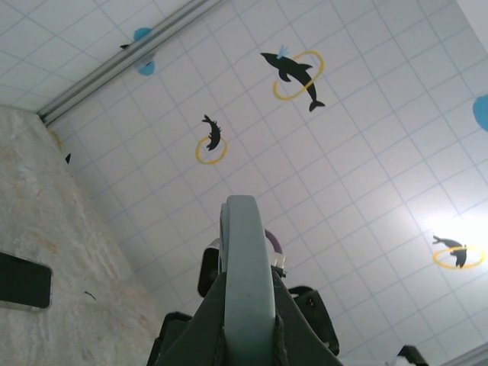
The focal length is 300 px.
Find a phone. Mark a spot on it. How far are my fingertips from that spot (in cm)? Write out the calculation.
Where the fingertips would meet: pixel (247, 287), depth ≈ 9.6 cm
Phone: pixel (26, 278), depth ≈ 42.4 cm
Forward = object depth − fingertip depth = 42.4 − 9.6 = 32.8 cm
Right of the fingertips ≈ -31.3 cm
Down from the fingertips ≈ 10.2 cm
Distance = √(forward² + right² + down²) = √(32.8² + (-31.3)² + 10.2²) = 46.5 cm
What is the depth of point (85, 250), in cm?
57.8
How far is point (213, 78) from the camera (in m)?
0.71
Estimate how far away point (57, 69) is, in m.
0.63
